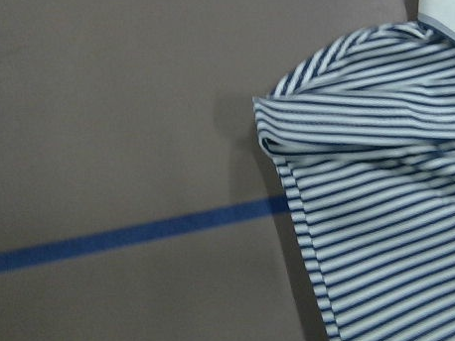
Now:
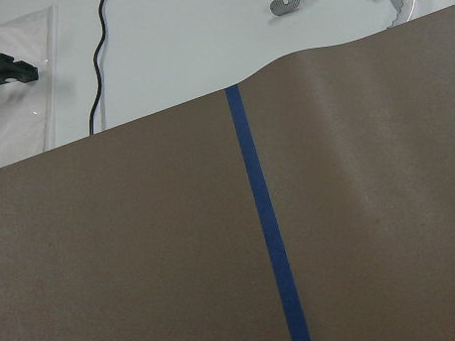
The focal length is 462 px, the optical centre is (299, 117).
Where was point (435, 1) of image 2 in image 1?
out of view
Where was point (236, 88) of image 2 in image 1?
out of view
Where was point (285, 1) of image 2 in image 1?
out of view
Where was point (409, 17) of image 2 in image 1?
out of view
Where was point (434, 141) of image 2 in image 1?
out of view
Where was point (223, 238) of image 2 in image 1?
out of view
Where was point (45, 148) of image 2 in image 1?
out of view
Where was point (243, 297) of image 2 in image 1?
out of view
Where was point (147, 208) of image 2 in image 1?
out of view
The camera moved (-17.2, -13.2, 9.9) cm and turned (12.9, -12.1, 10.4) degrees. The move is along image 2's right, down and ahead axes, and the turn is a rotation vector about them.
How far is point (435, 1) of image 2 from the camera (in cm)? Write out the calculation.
Same point in image 1: out of view, so can't triangulate
Depth by eye: about 48.8 cm
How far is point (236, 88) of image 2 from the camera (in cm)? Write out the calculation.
Same point in image 1: out of view, so can't triangulate
Depth by eye: about 34.0 cm
